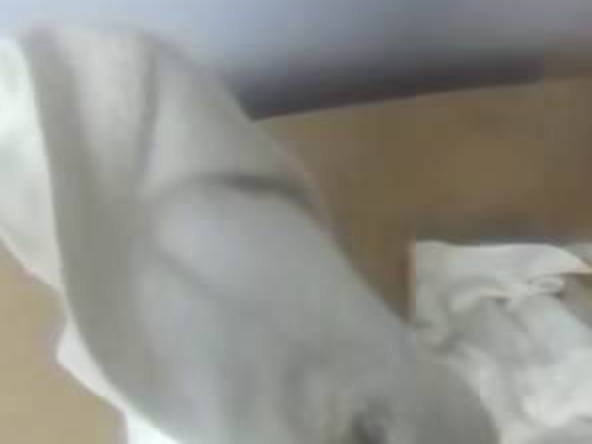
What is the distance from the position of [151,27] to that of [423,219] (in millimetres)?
244

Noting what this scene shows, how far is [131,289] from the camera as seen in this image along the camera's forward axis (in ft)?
0.54

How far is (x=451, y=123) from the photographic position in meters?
0.55

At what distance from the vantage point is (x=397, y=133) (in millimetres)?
521

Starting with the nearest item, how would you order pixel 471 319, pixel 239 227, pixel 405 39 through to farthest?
pixel 239 227 → pixel 471 319 → pixel 405 39

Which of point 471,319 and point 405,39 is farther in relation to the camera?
point 405,39

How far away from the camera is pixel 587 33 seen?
84.6 centimetres

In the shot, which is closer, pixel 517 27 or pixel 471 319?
pixel 471 319

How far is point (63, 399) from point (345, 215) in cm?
21.8

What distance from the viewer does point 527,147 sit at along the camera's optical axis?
56.9 centimetres

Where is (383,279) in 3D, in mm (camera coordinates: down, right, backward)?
(36, 54, -429)

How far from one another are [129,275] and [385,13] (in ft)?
1.67

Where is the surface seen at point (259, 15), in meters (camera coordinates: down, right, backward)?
(-0.166, -0.034, -0.540)

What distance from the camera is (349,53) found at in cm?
63.8

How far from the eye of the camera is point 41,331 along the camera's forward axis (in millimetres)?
340

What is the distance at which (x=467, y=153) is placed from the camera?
53.6 centimetres

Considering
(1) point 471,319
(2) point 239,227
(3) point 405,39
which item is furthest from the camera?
(3) point 405,39

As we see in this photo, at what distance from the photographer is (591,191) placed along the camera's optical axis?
563mm

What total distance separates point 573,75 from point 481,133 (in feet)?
1.51

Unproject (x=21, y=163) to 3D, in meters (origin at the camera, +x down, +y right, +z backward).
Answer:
(-0.017, -0.075, -0.177)

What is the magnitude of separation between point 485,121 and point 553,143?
0.07m

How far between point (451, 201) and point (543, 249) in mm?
82
